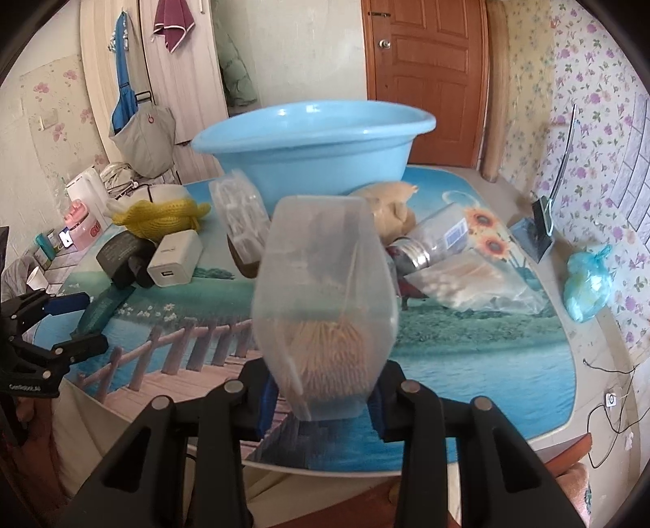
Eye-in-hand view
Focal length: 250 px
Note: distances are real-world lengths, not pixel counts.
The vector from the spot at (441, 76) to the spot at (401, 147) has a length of 65.6 in.
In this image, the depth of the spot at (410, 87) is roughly 47.3 in.
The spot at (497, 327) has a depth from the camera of 5.3 in.
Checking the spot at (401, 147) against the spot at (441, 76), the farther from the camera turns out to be the spot at (441, 76).
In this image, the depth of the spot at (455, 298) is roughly 4.9 in.
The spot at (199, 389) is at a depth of 4.9 in.
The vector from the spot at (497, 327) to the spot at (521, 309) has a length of 1.0 in.
